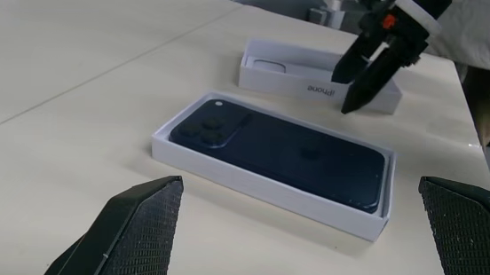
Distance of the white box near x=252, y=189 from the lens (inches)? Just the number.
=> 9.3
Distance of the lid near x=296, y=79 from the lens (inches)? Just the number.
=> 14.6
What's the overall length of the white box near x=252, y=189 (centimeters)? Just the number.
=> 16.7
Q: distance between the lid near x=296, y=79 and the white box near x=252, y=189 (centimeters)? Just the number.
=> 17.5
